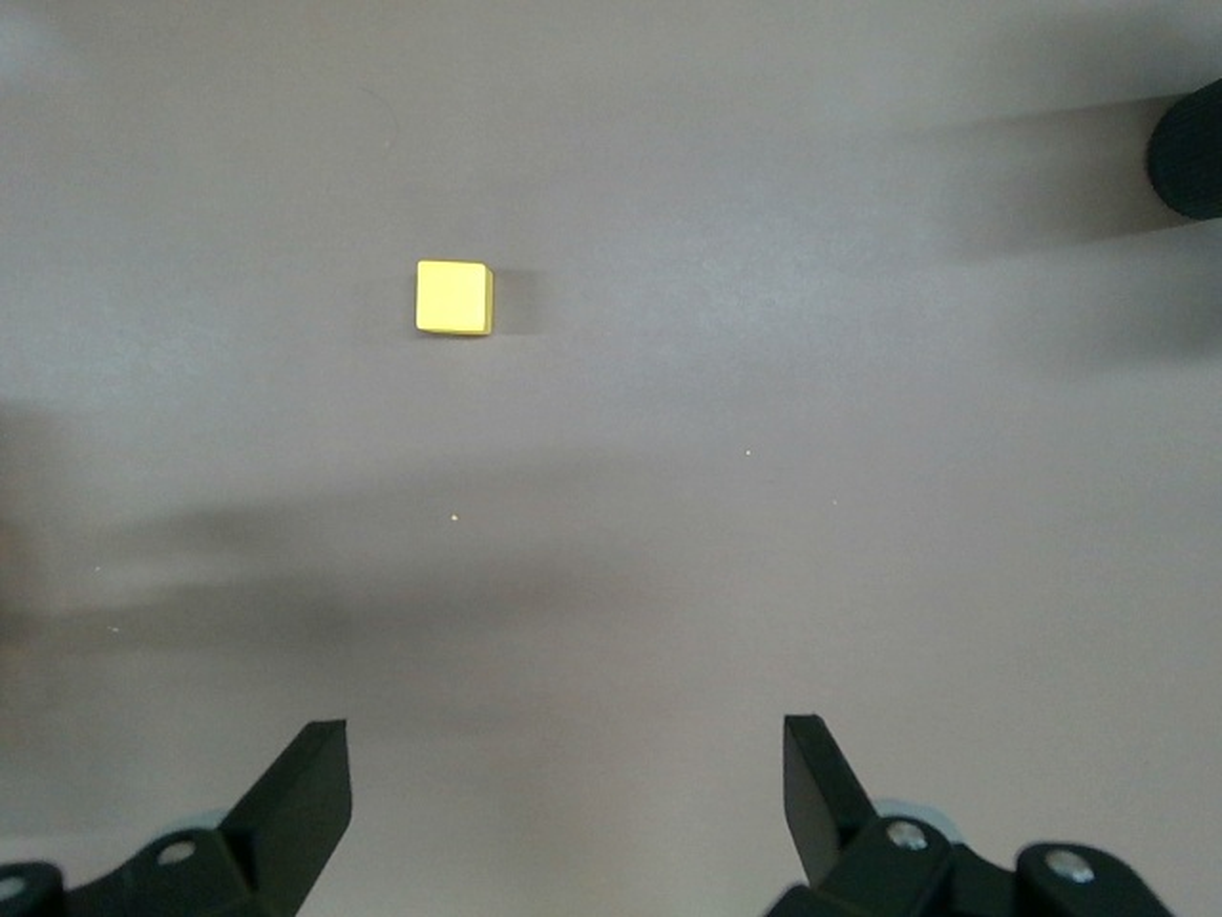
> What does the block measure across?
5.7 centimetres.
